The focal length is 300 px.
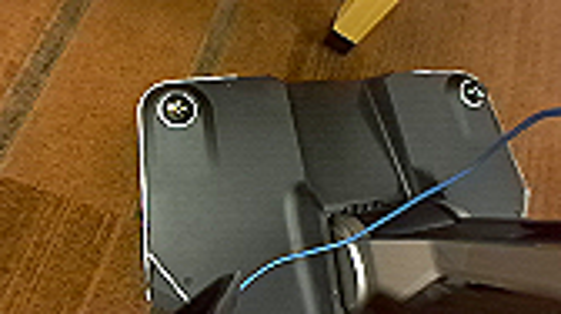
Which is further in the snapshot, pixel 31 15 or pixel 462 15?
pixel 462 15

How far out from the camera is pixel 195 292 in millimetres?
393

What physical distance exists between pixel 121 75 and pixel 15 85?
218 mm

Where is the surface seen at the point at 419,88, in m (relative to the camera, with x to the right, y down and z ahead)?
(0.256, -0.127, 0.560)

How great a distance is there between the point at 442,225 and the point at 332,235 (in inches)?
5.61

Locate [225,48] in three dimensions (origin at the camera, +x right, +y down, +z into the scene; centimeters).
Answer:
(-14.3, -28.4, 79.1)

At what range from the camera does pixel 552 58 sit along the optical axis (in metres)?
0.914

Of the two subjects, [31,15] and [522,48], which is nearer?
[31,15]

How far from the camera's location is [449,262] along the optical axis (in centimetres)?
27.0

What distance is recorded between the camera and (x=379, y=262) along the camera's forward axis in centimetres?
35.7

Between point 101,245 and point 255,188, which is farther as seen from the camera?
point 101,245

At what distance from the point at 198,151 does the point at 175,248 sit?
13.6 cm

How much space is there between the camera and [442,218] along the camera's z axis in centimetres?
37.4

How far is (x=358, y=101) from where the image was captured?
0.545 m

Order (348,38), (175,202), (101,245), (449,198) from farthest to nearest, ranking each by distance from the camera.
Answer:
(348,38)
(101,245)
(449,198)
(175,202)

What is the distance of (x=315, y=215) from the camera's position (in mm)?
439

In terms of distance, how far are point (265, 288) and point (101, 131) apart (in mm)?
527

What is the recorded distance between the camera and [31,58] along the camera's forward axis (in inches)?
26.89

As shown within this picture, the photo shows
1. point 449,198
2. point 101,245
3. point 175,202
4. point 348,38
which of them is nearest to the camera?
point 175,202

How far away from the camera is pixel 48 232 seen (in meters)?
0.628

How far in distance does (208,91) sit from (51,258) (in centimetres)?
48.9

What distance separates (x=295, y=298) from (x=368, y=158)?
253 mm

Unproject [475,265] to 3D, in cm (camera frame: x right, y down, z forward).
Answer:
(15.4, 8.6, 23.9)
